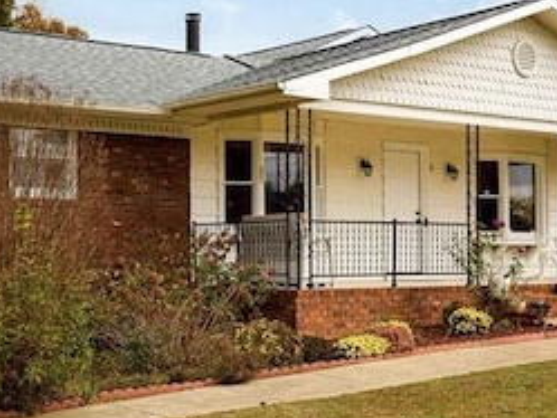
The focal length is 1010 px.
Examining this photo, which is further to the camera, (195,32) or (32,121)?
(195,32)

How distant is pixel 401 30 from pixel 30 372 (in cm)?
982

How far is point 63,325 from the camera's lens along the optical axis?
374 inches

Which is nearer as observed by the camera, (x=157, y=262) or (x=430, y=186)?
(x=157, y=262)

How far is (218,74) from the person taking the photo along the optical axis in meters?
17.5

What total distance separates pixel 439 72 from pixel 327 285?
11.9ft

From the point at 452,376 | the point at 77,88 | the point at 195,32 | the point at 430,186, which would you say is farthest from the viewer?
the point at 195,32

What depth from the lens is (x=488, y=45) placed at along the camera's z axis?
647 inches

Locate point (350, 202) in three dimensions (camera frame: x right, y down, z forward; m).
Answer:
(1.12, -0.10, 16.56)

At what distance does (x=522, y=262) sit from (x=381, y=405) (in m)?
9.14

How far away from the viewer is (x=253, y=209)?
15.9 meters

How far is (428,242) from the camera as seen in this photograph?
16703 mm

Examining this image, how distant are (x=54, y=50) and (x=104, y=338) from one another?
20.3 feet

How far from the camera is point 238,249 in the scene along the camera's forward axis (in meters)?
15.4

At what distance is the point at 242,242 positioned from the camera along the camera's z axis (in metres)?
15.3

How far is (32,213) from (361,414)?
396cm

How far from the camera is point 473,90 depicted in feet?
53.0

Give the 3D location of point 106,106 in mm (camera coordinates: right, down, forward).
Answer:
(-2339, -1398, 13694)

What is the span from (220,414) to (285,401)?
91 centimetres

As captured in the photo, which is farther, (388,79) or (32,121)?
(388,79)

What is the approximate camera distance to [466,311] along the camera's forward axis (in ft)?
49.6

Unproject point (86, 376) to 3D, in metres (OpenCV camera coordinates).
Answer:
(-1.92, 1.68, 9.92)

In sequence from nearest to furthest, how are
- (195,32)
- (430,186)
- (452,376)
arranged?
(452,376)
(430,186)
(195,32)
